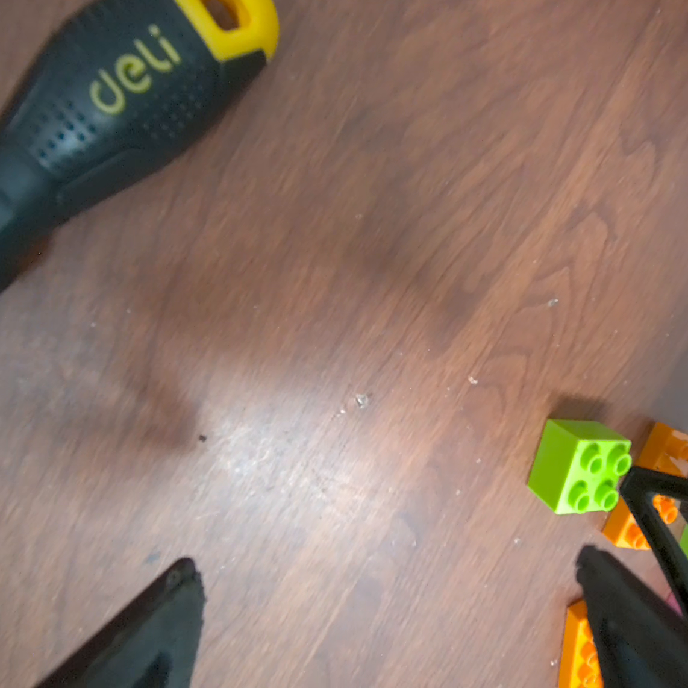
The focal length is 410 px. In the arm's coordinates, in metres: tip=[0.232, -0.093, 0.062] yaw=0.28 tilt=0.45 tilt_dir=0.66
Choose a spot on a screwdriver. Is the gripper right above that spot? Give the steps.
Screwdriver: pixel (134, 79)
Spot straight below the gripper: (332, 437)
Offset right in the picture: about -0.041 m
Offset up in the picture: about 0.097 m
Picture right, in the arm's axes = (cos(yaw), sin(yaw)) = (cos(0.28), sin(0.28)) = (0.961, 0.276)
Picture up, in the arm's axes = (-sin(yaw), cos(yaw)) = (-0.276, 0.961)
Move = offset right * picture right + offset up * picture up = -0.041 * (0.961, 0.276) + 0.097 * (-0.276, 0.961) = (-0.066, 0.082) m
Target = tip + move = (0.232, -0.093) + (-0.066, 0.082) = (0.166, -0.011) m
Distance to move = sqrt((-0.066)^2 + 0.082^2) = 0.105 m
Lined up (within 0.02 m)? 0.105 >= 0.02, so no
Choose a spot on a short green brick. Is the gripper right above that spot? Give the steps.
Short green brick: pixel (583, 460)
Spot straight below the gripper: (332, 437)
Offset right in the picture: about 0.103 m
Offset up in the picture: about -0.023 m
Picture right, in the arm's axes = (cos(yaw), sin(yaw)) = (cos(0.28), sin(0.28)) = (0.961, 0.276)
Picture up, in the arm's axes = (-sin(yaw), cos(yaw)) = (-0.276, 0.961)
Move = offset right * picture right + offset up * picture up = 0.103 * (0.961, 0.276) + (-0.023) * (-0.276, 0.961) = (0.105, 0.006) m
Target = tip + move = (0.232, -0.093) + (0.105, 0.006) = (0.337, -0.087) m
Distance to move = sqrt(0.105^2 + 0.006^2) = 0.105 m
Lined up (within 0.02 m)? 0.105 >= 0.02, so no
